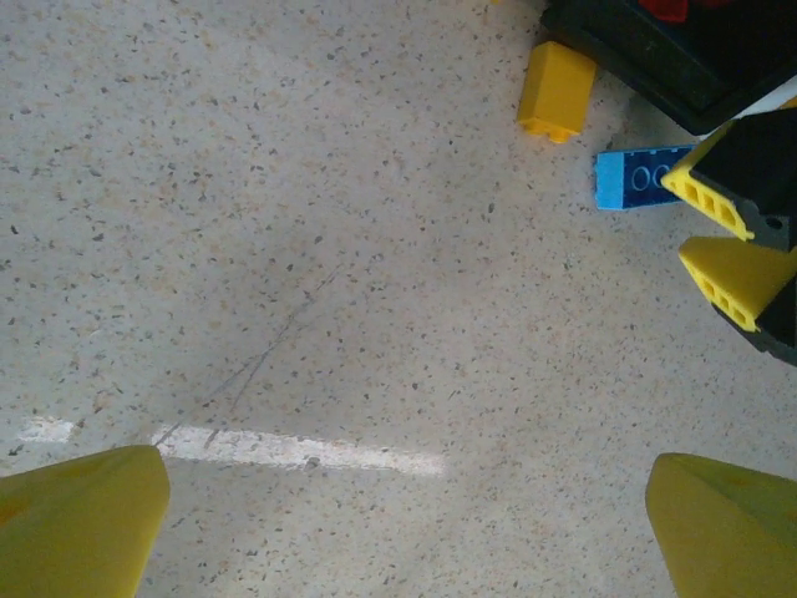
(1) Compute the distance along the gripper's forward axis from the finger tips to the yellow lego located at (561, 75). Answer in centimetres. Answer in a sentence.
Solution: Projected onto the approach axis, the distance from the fingertips to the yellow lego located at (561, 75) comes to 20.1 centimetres.
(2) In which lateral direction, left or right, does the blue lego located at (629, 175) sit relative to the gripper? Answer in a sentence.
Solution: The side of the gripper that the blue lego located at (629, 175) is on is the right.
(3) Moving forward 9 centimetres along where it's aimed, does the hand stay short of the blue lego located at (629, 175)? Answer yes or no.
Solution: yes
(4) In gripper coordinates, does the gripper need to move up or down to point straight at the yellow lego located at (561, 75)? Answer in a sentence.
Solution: In the gripper's own frame, pointing straight at the yellow lego located at (561, 75) requires the gripper to move up.
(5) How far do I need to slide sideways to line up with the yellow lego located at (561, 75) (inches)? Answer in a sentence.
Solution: Centering the tool tip on the yellow lego located at (561, 75) calls for a sideways translation of 3.0 inches to the right.
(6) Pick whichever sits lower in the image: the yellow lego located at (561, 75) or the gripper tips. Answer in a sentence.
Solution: The gripper tips are lower in the image.
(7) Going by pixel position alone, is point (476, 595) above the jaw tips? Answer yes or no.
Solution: No.
